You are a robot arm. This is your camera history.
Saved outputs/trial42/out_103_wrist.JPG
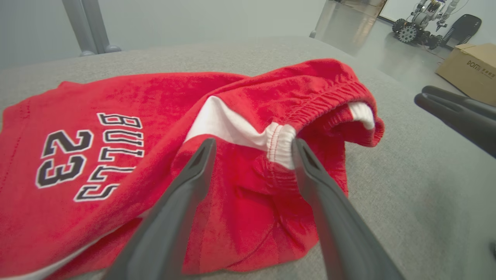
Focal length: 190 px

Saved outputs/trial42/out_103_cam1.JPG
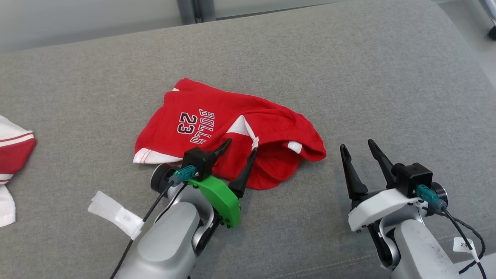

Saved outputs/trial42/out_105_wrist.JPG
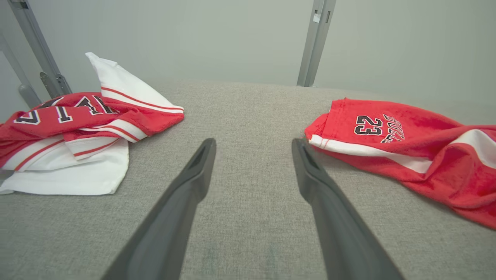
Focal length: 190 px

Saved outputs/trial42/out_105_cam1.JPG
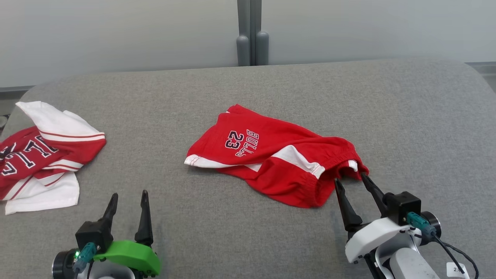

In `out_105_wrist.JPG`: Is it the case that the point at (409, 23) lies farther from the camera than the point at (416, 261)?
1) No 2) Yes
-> 2
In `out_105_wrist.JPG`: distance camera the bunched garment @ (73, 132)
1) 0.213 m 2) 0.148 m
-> 1
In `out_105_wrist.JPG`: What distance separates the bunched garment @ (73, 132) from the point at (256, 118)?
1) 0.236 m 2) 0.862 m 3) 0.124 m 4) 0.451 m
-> 1
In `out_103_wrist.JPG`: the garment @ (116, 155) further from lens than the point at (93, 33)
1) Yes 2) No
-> 2
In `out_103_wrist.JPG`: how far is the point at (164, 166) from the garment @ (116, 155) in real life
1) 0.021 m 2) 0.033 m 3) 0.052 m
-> 2
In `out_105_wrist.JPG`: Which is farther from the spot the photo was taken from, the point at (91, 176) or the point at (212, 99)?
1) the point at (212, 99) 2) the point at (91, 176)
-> 1
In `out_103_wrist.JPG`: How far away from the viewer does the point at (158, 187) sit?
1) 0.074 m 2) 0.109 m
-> 2
